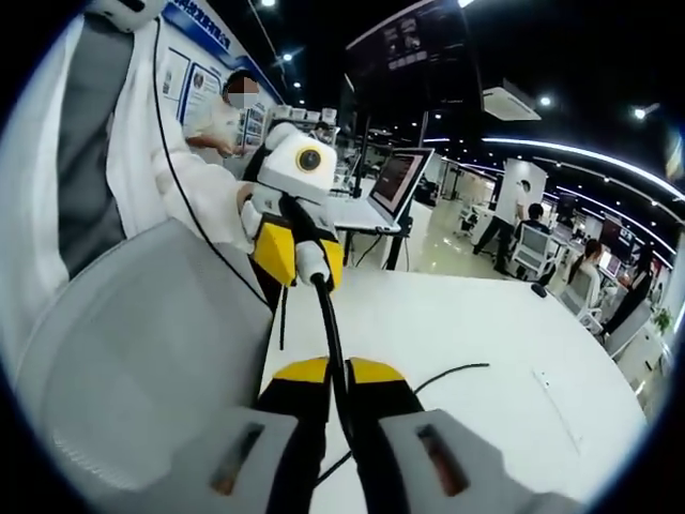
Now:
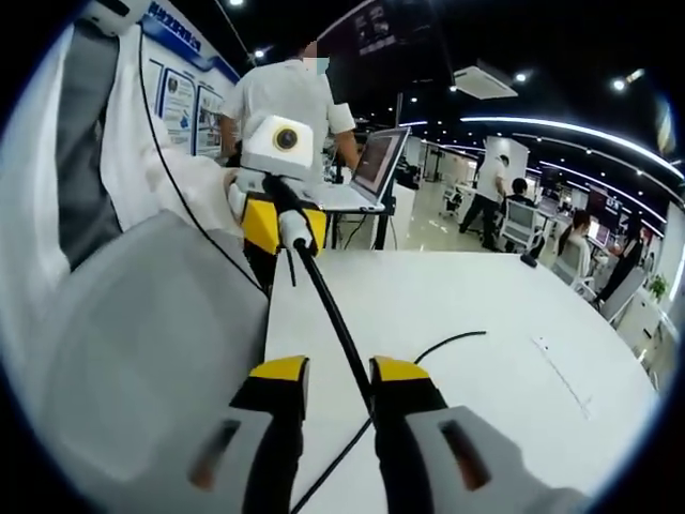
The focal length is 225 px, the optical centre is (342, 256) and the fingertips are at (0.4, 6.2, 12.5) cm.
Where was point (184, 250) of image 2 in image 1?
[190, 260]
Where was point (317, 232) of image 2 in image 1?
[333, 266]
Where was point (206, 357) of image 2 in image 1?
[204, 368]
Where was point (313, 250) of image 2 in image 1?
[329, 285]
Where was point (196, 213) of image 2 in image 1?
[204, 225]
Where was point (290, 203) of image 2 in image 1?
[308, 233]
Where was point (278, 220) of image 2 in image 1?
[295, 250]
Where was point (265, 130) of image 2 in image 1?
[288, 148]
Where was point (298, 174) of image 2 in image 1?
[316, 197]
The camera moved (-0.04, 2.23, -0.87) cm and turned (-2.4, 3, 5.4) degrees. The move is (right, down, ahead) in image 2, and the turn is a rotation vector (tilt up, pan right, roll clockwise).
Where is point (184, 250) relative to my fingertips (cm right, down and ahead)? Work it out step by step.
In image 1: (190, 260)
Lens distortion: too large to triangulate
Estimated depth ≈ 24.1 cm
Right of the camera ≈ -20.6 cm
Down from the camera ≈ -0.8 cm
From the fingertips = (right, down, depth) - fingertips = (-20.6, -0.8, 24.1) - (0.4, 6.2, 12.5) = (-21.0, -7.0, 11.6) cm
Would the fingertips close on that exact spot? no
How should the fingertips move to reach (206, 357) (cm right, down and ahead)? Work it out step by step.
In image 1: (204, 368)
Lens distortion: too large to triangulate
Estimated depth ≈ 21.9 cm
Right of the camera ≈ -16.8 cm
Down from the camera ≈ 12.4 cm
From the fingertips = (right, down, depth) - fingertips = (-16.8, 12.4, 21.9) - (0.4, 6.2, 12.5) = (-17.2, 6.2, 9.4) cm
Would the fingertips close on that exact spot? no
